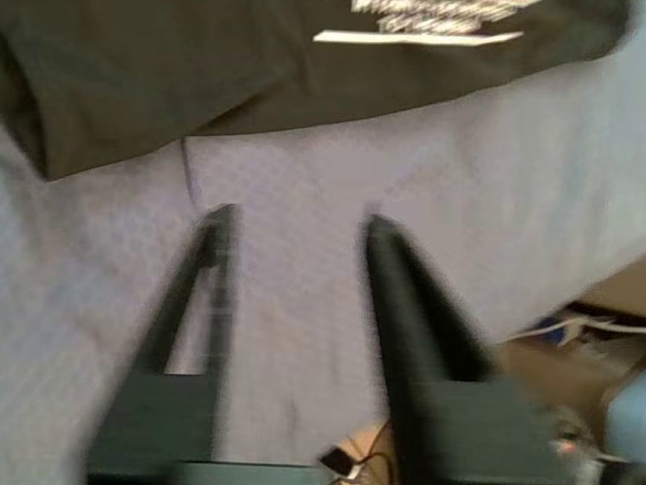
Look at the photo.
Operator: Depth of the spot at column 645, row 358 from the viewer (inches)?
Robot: Its depth is about 50.7 inches.
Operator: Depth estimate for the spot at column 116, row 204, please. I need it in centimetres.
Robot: Depth: 20.0 centimetres.
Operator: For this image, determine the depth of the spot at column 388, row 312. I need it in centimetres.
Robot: 9.8 centimetres from the camera.
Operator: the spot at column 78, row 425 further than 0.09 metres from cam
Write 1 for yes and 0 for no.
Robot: 1
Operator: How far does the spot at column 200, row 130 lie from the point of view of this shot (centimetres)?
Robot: It's 22.0 centimetres away.
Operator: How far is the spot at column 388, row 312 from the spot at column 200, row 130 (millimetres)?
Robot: Roughly 153 millimetres in a straight line.
